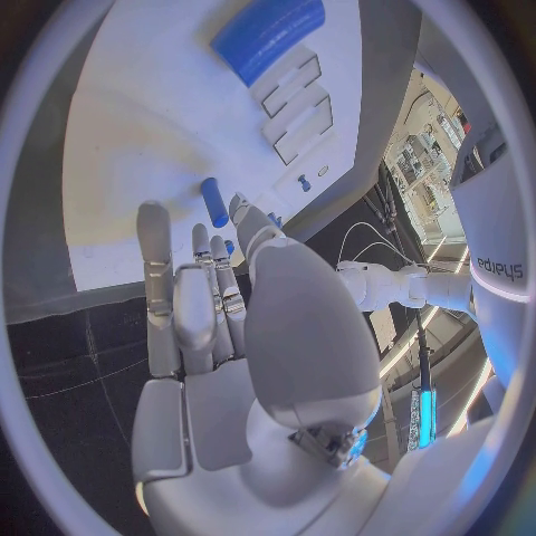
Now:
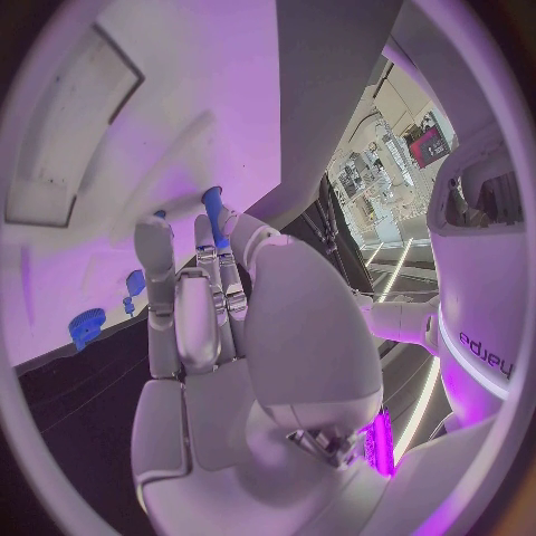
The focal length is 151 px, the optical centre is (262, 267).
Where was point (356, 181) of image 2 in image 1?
[416, 166]
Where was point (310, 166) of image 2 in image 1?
[371, 155]
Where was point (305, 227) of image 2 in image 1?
[366, 208]
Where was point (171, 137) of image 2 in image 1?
[317, 141]
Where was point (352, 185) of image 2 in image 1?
[411, 171]
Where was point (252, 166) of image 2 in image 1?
[340, 156]
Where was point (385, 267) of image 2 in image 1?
[447, 265]
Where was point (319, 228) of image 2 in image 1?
[379, 209]
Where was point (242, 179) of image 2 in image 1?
[334, 163]
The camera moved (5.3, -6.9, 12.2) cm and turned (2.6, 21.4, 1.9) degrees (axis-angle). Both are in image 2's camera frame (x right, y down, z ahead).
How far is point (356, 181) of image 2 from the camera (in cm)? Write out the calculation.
Match in image 1: (416, 166)
Lens distortion: too large to triangulate
Estimated depth ≈ 263.9 cm
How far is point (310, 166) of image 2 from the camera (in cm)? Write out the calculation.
Match in image 1: (371, 155)
Lens distortion: too large to triangulate
Estimated depth ≈ 23.6 cm
